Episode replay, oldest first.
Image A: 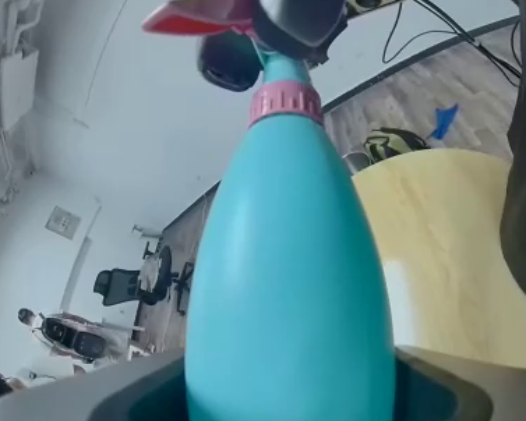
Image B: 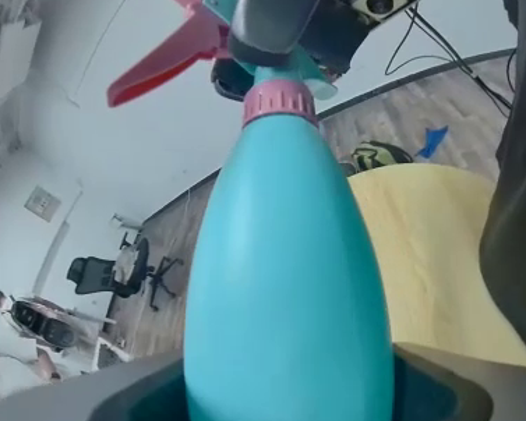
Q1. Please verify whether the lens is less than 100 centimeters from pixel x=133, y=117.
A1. No

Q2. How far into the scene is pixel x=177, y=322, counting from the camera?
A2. 195 centimeters

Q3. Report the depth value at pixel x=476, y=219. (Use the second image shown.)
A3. 25 centimeters

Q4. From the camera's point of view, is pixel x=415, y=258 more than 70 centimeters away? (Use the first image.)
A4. No

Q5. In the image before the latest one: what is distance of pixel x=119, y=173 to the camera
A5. 332 centimeters

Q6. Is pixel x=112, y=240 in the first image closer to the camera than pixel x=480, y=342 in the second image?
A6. No

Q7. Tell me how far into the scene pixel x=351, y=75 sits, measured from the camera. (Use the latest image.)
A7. 192 centimeters

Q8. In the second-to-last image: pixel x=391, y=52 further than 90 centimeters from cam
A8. Yes

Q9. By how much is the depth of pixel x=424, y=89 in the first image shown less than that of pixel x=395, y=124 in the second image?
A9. 32 centimeters

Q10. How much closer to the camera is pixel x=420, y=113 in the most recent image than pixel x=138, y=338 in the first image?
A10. 215 centimeters

